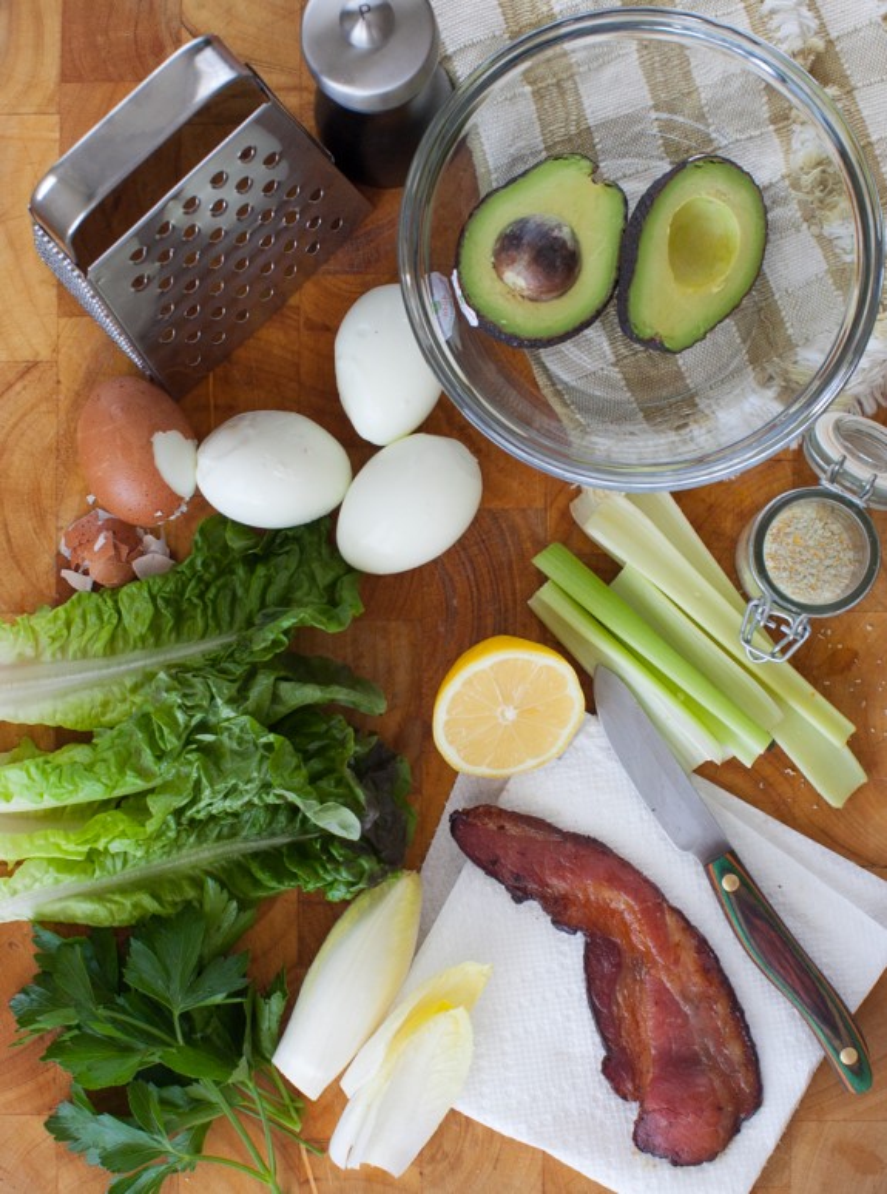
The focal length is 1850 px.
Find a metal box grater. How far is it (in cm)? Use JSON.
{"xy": [192, 213], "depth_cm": 62.2}
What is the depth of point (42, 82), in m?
0.699
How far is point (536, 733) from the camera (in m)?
0.685
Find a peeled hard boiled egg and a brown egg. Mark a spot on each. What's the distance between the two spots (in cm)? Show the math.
Peeled hard boiled egg: at (383, 367), depth ≈ 65.9 cm
Brown egg: at (136, 451), depth ≈ 65.8 cm
Difference across the image ≈ 9.2 cm
Depth difference = 65.9 - 65.8 = 0.1 cm
Straight-line distance = √(difference across the image² + depth difference²) = √(9.2² + 0.1²) = 9.2 cm
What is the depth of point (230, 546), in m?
0.679
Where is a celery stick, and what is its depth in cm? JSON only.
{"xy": [698, 602], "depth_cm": 69.0}
